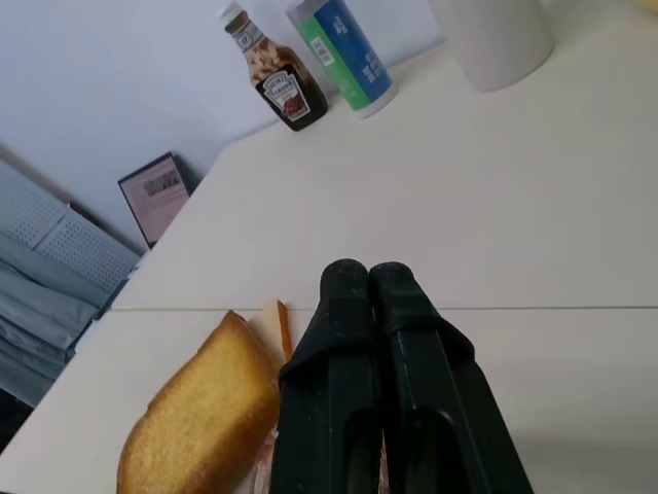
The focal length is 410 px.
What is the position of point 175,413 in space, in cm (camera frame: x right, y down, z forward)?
(-11.1, 12.4, 30.1)

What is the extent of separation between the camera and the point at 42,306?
1.236m

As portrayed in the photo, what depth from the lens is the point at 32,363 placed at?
1.225m

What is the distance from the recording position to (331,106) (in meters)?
0.613

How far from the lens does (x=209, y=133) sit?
2.784ft

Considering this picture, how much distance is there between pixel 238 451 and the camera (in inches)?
10.24

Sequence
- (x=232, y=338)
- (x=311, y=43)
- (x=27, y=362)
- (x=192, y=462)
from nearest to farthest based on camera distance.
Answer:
(x=192, y=462)
(x=232, y=338)
(x=311, y=43)
(x=27, y=362)

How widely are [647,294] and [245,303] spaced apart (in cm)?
31.3

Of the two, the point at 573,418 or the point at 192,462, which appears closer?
the point at 573,418

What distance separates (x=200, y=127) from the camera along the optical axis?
2.767 ft

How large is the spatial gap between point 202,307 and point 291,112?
1.057 feet

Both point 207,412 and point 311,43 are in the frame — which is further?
point 311,43

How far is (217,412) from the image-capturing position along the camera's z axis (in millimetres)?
272

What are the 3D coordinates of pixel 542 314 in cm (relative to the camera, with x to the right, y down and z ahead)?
(11.5, 3.5, 21.1)

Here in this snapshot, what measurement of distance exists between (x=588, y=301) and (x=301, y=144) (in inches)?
17.97

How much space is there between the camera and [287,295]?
1.194ft

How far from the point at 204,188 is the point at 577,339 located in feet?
2.206

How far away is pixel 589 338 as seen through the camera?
19.0cm

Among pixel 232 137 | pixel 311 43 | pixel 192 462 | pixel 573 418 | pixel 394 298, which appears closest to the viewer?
pixel 394 298

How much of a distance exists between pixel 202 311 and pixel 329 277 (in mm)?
381

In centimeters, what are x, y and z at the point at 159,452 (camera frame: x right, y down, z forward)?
(-11.6, 14.5, 28.4)

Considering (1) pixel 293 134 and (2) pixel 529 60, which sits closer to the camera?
(2) pixel 529 60

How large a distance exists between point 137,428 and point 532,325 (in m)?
0.298
